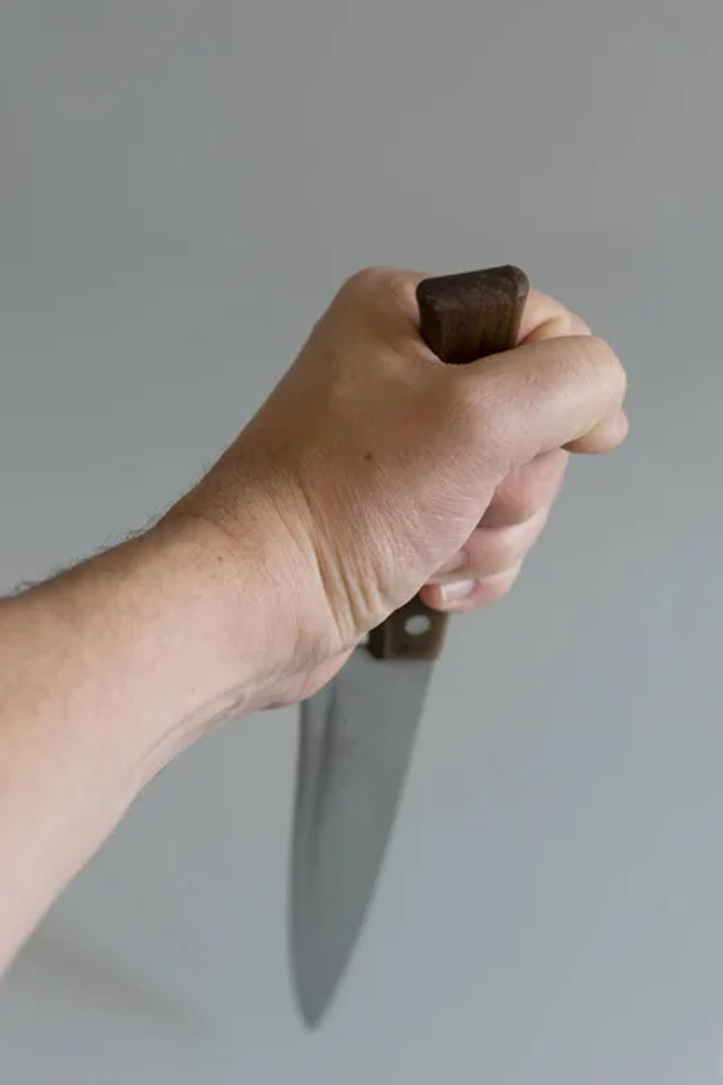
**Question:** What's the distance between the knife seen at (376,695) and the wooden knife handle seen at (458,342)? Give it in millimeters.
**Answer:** 139 millimeters

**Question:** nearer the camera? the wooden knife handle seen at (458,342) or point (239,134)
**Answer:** The wooden knife handle seen at (458,342)

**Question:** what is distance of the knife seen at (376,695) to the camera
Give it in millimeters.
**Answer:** 604 millimeters

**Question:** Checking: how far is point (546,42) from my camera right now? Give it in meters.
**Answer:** 0.799 meters

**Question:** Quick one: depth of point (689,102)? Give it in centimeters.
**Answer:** 81.5 centimeters

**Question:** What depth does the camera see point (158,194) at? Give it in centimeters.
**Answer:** 83.3 centimeters

